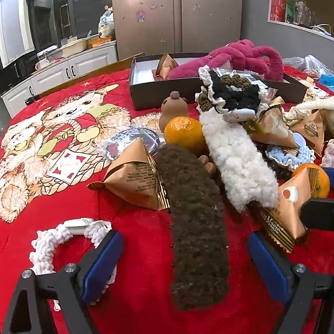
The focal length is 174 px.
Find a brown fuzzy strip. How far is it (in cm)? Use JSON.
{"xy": [196, 228], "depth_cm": 8.7}
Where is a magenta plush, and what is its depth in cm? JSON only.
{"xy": [244, 58], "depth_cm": 24.9}
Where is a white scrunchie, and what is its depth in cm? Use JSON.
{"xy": [55, 242], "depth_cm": 9.4}
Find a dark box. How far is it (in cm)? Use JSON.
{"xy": [157, 92], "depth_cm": 20.4}
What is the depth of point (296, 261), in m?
0.096
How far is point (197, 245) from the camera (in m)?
0.082
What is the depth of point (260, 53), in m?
0.259
